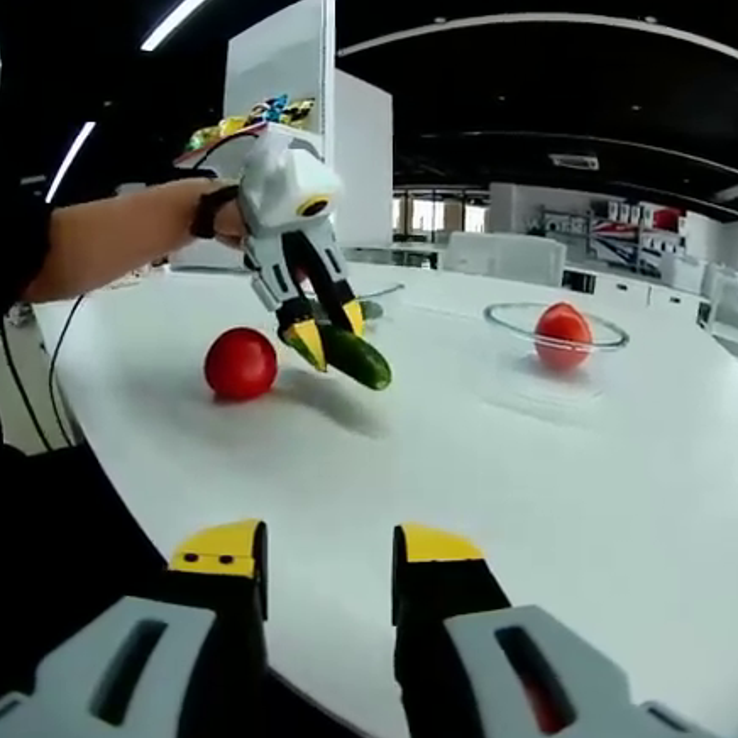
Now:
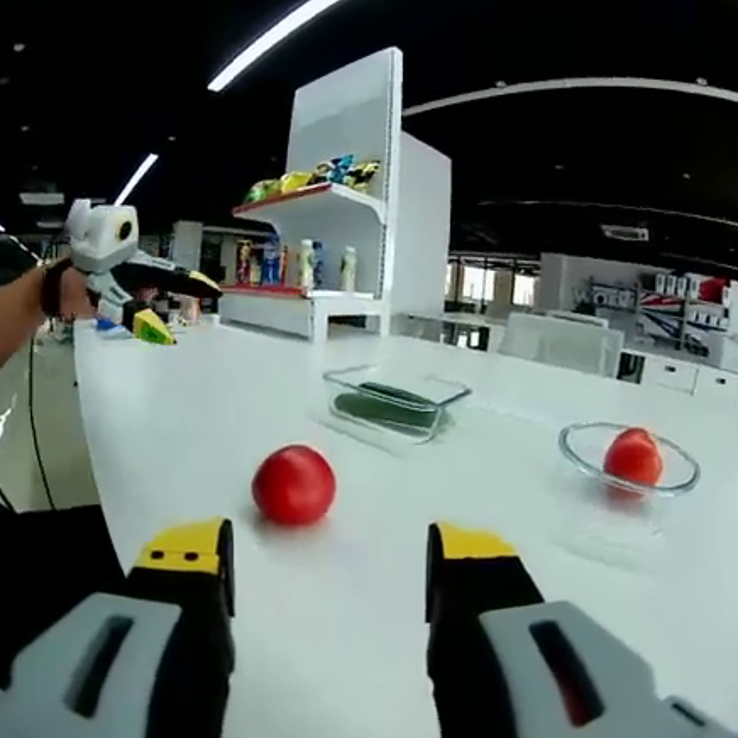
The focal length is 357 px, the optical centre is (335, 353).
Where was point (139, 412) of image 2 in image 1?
[101, 346]
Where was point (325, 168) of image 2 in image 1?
[261, 109]
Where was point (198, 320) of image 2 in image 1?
[151, 272]
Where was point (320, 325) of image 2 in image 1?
hidden
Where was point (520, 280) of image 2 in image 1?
[470, 210]
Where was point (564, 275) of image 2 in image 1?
[515, 204]
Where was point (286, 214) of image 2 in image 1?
[226, 157]
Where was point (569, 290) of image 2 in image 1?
[521, 218]
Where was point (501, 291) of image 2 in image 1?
[452, 222]
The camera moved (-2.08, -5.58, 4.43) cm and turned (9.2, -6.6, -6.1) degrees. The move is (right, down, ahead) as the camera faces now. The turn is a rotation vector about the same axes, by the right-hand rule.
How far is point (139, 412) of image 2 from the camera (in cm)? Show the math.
Same point in image 1: (101, 346)
Lens distortion: too large to triangulate
Depth: about 47.6 cm
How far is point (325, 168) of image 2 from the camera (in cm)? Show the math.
Same point in image 1: (261, 109)
Lens distortion: too large to triangulate
Depth: about 119.0 cm
